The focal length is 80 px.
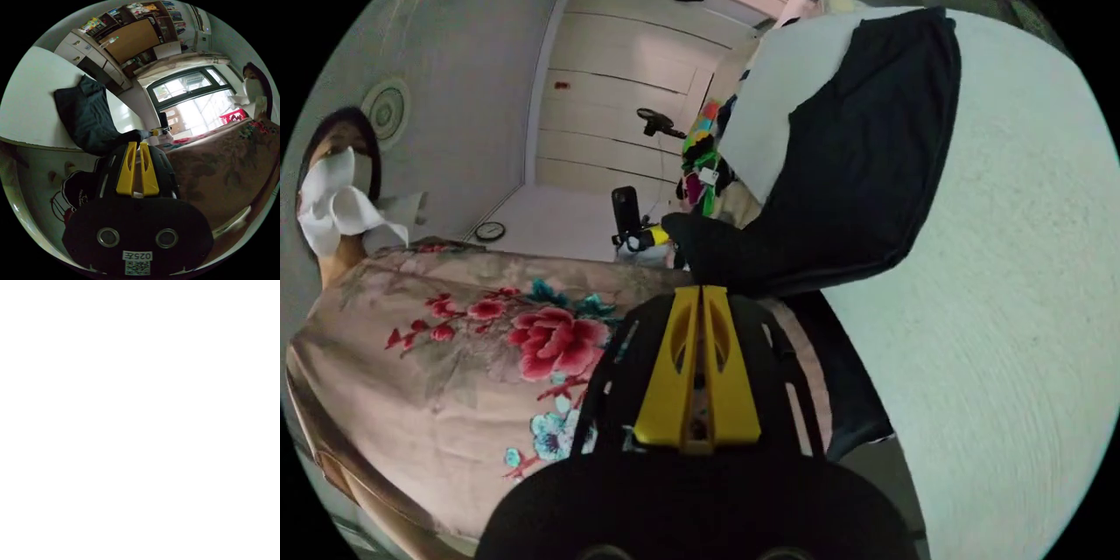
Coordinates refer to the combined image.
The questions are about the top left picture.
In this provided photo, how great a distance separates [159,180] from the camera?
70 millimetres

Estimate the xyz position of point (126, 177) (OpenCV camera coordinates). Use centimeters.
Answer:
(-1.4, 3.2, 7.1)

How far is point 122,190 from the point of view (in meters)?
0.061

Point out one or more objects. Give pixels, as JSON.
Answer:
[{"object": "black pants", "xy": [87, 116]}, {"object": "bright window", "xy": [192, 99]}, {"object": "dark garment", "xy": [77, 192]}, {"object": "white table", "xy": [29, 110]}]

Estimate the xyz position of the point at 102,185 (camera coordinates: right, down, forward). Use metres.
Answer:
(-0.036, 0.038, 0.063)

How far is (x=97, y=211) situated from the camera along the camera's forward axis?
40mm

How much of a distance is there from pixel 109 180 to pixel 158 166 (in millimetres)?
51

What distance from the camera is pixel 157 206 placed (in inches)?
1.78

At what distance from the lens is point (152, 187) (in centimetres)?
6.3

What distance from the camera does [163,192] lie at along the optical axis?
0.060 m

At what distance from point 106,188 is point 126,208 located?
0.089ft

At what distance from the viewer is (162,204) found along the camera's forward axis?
4.6 cm

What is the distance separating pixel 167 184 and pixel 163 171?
15mm

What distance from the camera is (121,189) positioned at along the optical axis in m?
0.061

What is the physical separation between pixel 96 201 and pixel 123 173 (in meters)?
0.036
